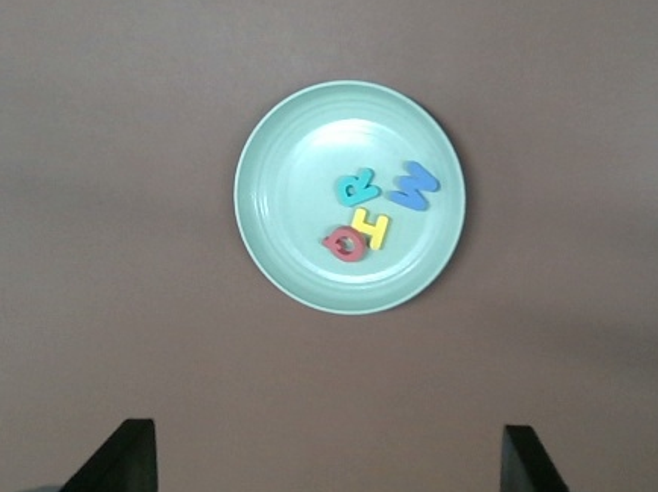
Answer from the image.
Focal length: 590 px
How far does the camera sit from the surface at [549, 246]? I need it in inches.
19.3
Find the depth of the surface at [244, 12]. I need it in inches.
20.2
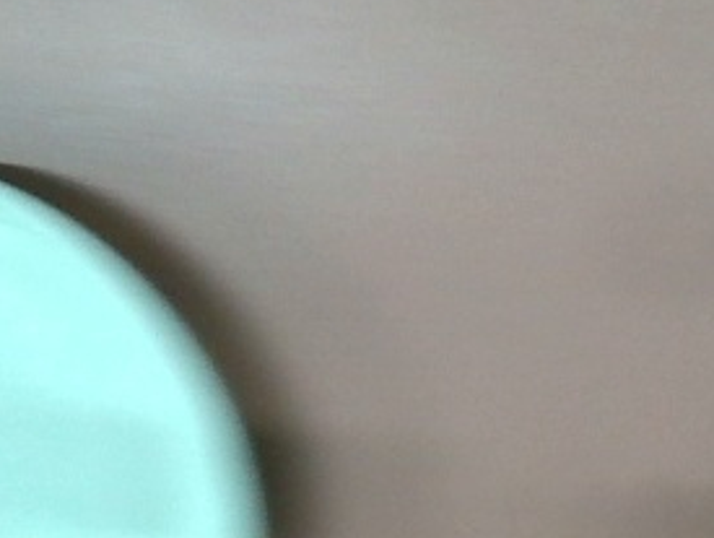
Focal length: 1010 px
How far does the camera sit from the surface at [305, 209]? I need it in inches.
10.7
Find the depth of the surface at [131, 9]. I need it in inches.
10.9
